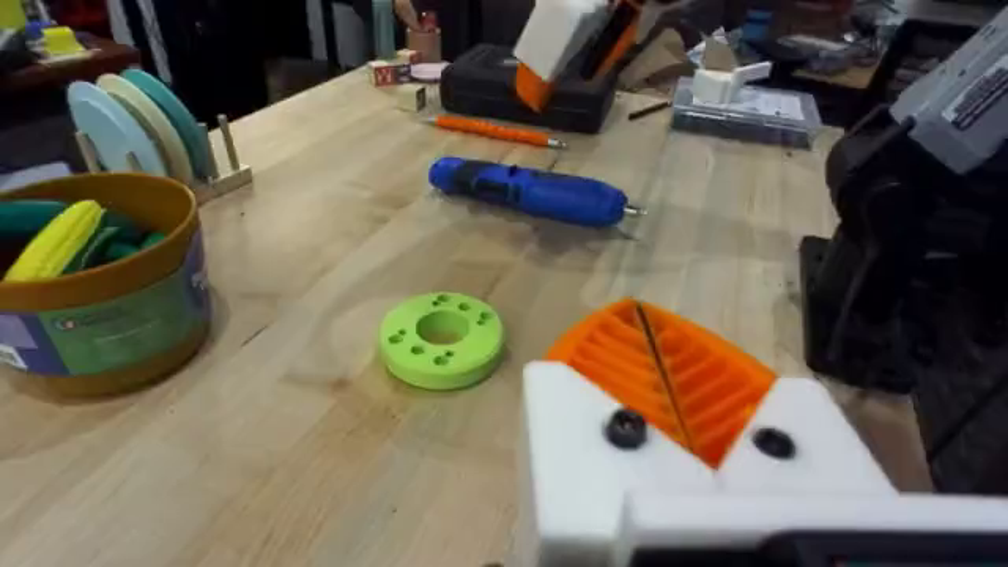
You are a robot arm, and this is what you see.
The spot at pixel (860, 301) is 1.9 in above the tabletop.
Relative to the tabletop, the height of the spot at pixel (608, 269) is 0.0 in.
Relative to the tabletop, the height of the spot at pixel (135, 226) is 2.6 in.
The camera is 11.1 in above the tabletop.
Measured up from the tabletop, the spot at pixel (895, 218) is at 4.5 in.
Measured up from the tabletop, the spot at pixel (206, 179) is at 0.8 in.
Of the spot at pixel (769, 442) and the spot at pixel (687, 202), the spot at pixel (687, 202) is lower.
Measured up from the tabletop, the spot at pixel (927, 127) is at 6.8 in.
